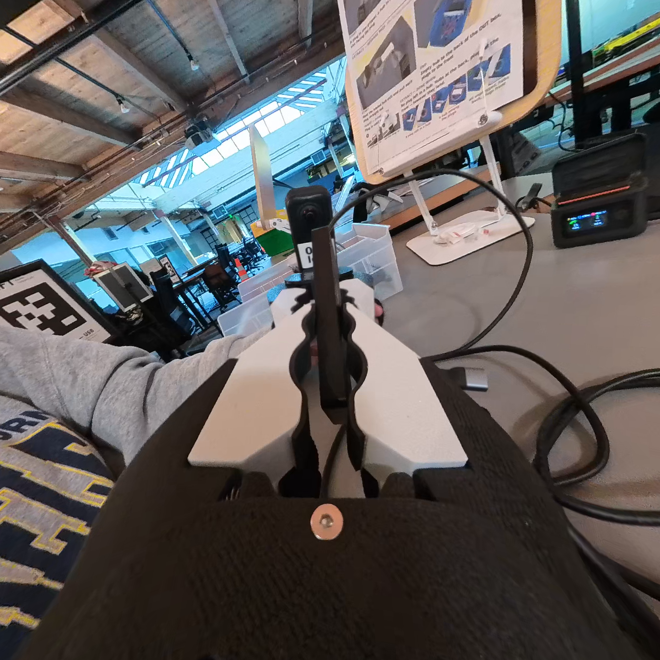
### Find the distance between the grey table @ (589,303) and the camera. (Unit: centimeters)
roughly 24.2 cm

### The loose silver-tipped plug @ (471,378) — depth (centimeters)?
roughly 22.2 cm

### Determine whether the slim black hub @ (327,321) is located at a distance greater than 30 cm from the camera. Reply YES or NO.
NO

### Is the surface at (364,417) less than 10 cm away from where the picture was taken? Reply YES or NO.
YES

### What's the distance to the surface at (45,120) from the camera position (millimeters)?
roughly 3669 mm

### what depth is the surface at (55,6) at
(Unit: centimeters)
roughly 243.2 cm

